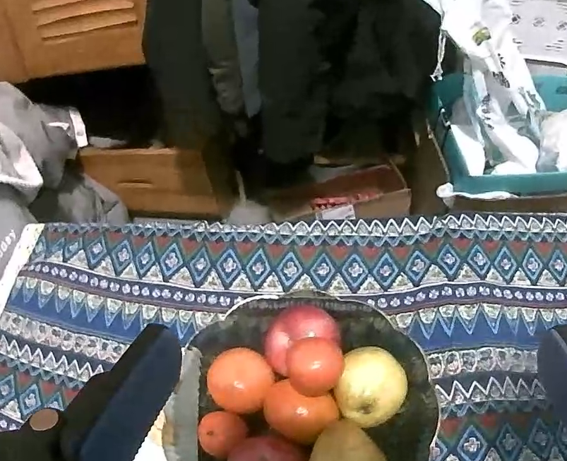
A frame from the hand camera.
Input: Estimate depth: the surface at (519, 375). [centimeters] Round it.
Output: ~36 cm
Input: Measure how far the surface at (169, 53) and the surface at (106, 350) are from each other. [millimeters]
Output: ~444 mm
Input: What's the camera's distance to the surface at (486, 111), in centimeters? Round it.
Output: ~61 cm
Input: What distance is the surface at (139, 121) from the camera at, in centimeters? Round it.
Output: ~97 cm
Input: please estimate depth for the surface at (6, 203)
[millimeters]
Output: ~533 mm
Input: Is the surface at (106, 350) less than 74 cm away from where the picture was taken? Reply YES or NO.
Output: YES
